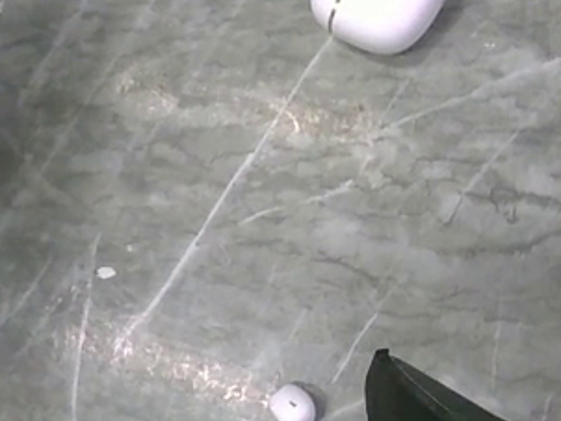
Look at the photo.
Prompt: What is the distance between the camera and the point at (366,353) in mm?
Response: Looks like 275mm.

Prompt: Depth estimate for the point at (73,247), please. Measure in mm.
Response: Maybe 311mm.

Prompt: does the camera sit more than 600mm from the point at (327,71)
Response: No

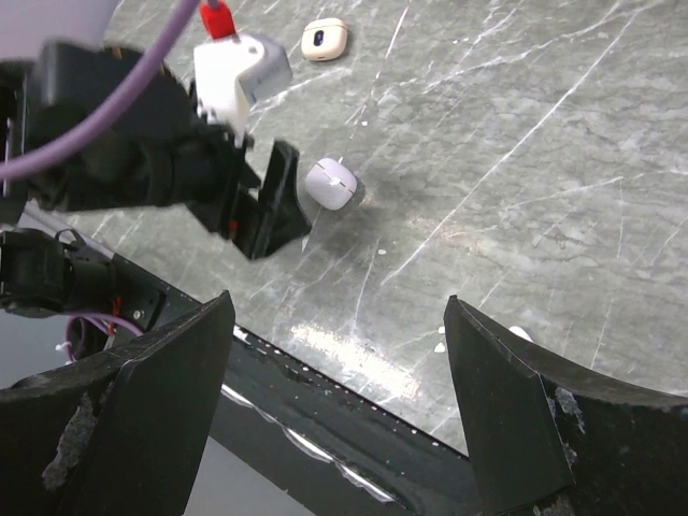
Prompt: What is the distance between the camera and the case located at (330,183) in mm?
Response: Looks like 453mm.

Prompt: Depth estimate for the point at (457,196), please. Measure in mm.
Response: Maybe 397mm.

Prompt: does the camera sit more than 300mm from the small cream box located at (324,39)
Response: Yes

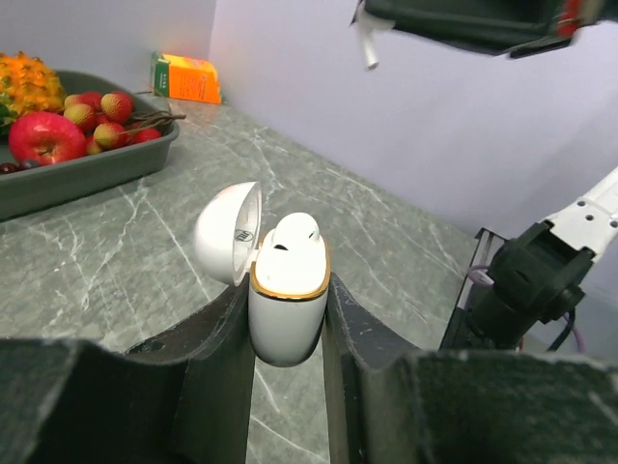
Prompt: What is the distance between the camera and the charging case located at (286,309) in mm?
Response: Looks like 101mm.

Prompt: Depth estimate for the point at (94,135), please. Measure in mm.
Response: Maybe 493mm.

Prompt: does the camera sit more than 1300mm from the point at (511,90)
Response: No

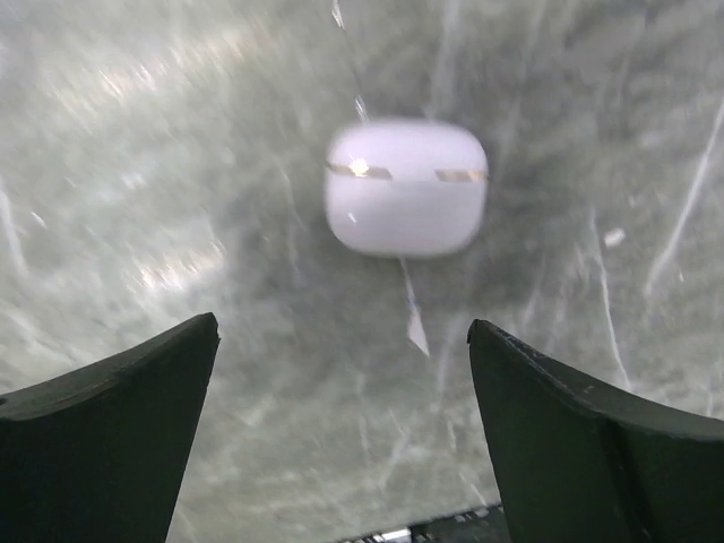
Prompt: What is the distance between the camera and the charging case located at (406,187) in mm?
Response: Looks like 142mm.

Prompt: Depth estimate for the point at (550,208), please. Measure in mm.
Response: Maybe 170mm.

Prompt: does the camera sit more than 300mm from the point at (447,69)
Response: No

